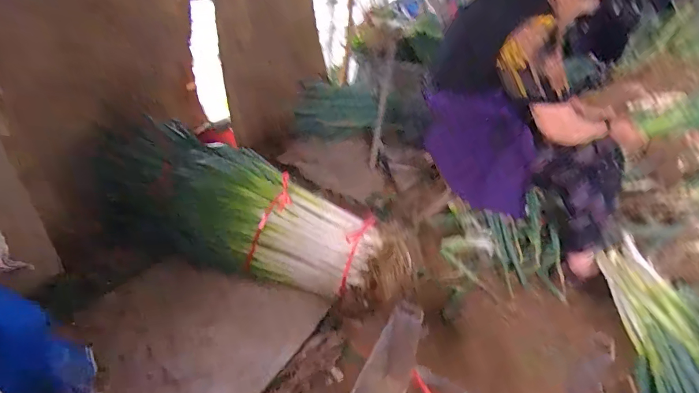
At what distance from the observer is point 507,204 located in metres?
1.417

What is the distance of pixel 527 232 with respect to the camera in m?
1.384

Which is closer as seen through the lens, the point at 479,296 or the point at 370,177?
the point at 479,296

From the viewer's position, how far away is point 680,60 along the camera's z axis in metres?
2.140

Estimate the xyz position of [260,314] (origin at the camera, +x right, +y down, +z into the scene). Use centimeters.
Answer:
(-24.0, 31.7, 113.2)

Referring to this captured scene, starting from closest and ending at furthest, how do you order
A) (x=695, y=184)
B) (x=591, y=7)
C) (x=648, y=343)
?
(x=648, y=343), (x=591, y=7), (x=695, y=184)

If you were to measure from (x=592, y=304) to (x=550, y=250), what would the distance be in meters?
0.193

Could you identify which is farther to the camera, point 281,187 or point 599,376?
point 281,187

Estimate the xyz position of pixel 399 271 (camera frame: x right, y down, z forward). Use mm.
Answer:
(132, 198, 1111)

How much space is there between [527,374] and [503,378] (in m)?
0.063

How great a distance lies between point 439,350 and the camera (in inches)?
43.78

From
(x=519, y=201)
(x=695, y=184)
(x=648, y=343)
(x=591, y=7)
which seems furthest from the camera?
(x=695, y=184)

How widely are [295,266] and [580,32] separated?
1967 mm

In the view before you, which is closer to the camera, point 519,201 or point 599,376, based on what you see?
point 599,376

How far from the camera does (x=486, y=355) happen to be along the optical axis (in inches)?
43.27

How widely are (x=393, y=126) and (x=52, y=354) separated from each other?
1.547 metres

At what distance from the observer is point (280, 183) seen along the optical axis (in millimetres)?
1273

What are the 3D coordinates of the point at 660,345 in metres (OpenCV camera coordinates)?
(0.745, 0.357, 1.009)

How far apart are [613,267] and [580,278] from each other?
3.71 inches

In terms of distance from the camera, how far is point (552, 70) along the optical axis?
108.9 centimetres

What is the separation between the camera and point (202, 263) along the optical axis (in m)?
1.319

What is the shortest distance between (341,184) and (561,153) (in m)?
1.127

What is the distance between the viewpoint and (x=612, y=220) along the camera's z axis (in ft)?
4.150
